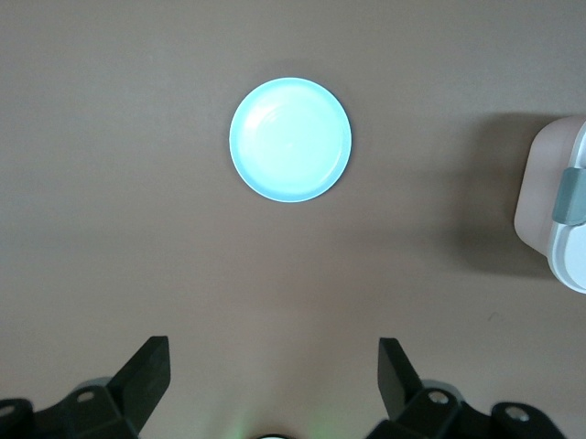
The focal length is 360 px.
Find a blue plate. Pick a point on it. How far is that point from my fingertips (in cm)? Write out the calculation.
Where the fingertips would meet: pixel (273, 357), depth ≈ 16.4 cm
Blue plate: pixel (289, 130), depth ≈ 54.2 cm
Ahead = object depth − fingertip depth = 54.2 − 16.4 = 37.8 cm
Right of the fingertips ≈ 0.1 cm
Down from the fingertips ≈ -20.5 cm
Straight-line distance = √(ahead² + right² + down²) = √(37.8² + 0.1² + (-20.5)²) = 43.0 cm
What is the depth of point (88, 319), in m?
0.65
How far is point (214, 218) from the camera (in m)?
0.59
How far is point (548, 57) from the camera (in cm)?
50.6
